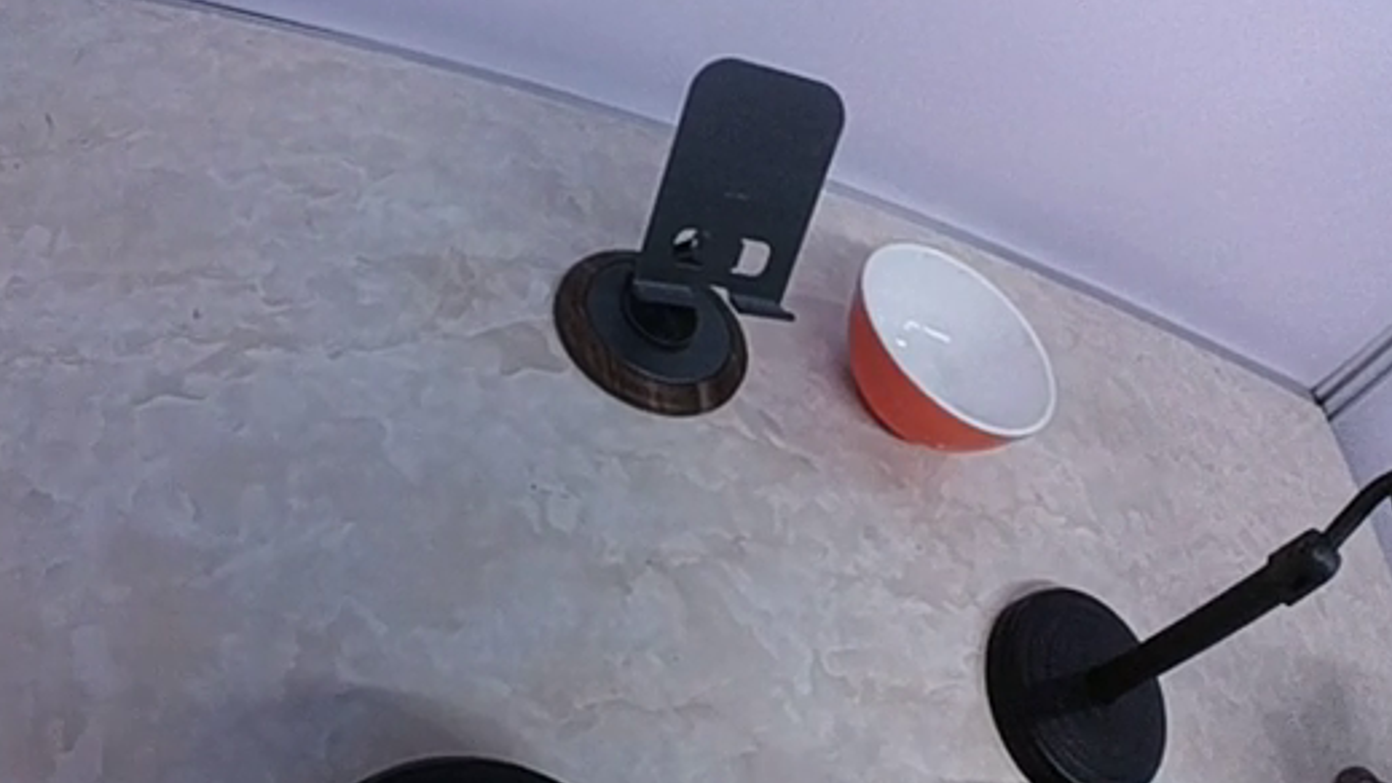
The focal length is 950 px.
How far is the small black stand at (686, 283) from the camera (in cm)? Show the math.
Real size ~ 15.4 cm
Edge pixels: (615, 393), (817, 83)
Apparent size = sqrt((817 - 615)**2 + (393 - 83)**2) = 370 px
Depth = focal length * real size / apparent size = 950 * 15.4 / 370 = 39.5 cm
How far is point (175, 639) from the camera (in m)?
0.278
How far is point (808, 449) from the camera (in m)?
0.432
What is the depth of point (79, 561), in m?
0.278
